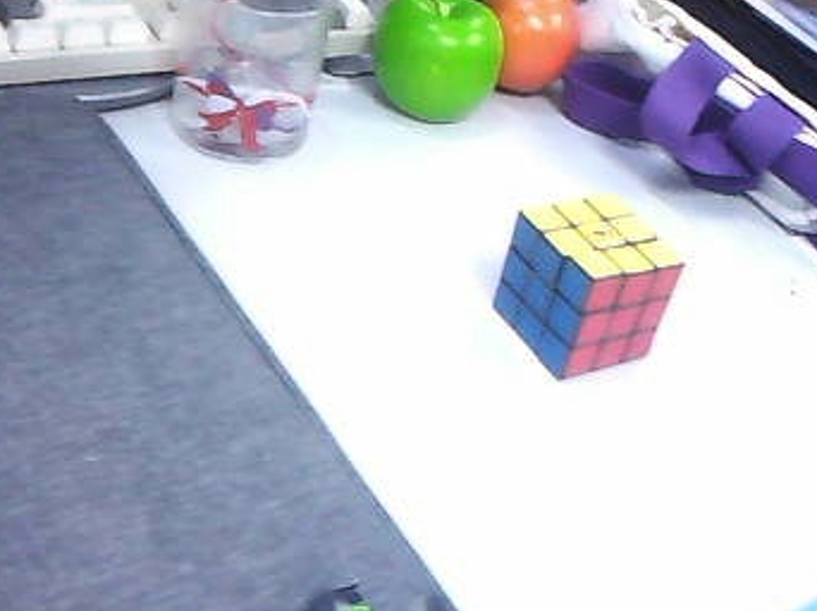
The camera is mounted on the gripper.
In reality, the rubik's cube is 8.9 centimeters wide.
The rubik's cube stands 5.8 centimeters high.
